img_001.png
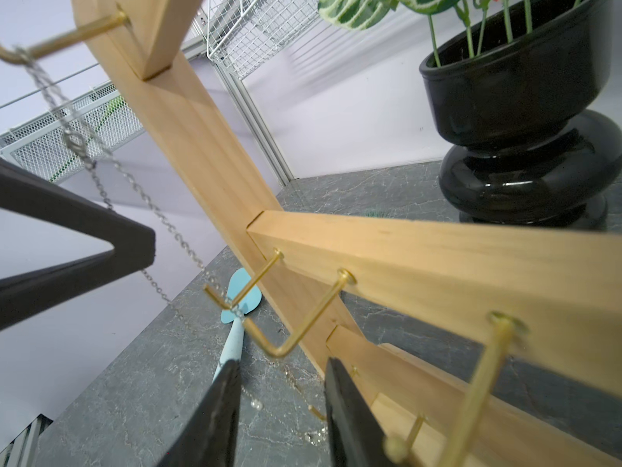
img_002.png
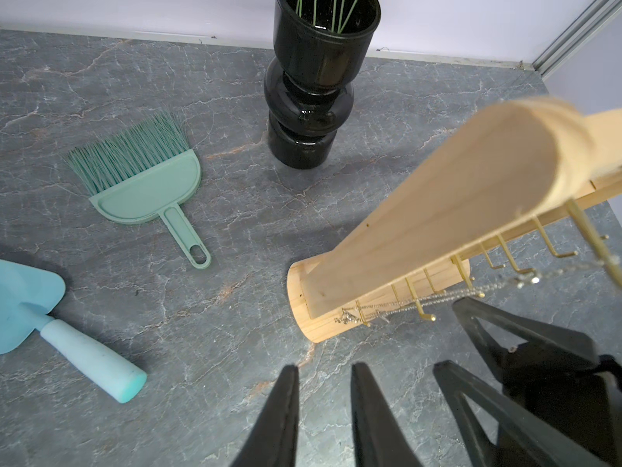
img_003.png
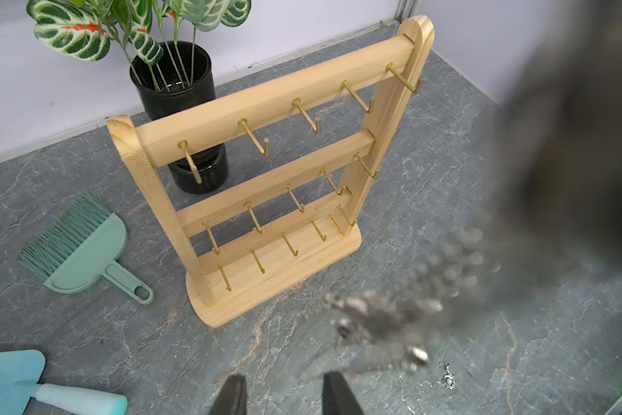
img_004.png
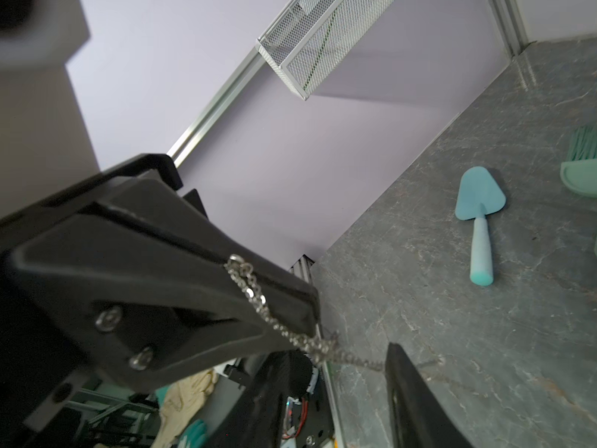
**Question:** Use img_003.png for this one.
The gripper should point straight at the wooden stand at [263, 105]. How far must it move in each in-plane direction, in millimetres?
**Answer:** Move 9 mm left and 59 mm up to align with the wooden stand at [263, 105].

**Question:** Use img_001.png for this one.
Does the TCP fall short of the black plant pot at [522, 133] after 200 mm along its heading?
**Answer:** nope

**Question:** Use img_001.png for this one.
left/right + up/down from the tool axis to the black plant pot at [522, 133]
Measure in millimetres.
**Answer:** Correction is 145 mm right and 64 mm up.

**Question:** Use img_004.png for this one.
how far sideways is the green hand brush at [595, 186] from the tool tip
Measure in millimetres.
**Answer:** For the green hand brush at [595, 186]: 312 mm right.

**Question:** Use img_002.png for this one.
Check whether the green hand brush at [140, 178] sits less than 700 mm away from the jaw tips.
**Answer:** yep

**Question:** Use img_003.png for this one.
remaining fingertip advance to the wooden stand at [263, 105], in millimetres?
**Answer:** It's 145 mm.

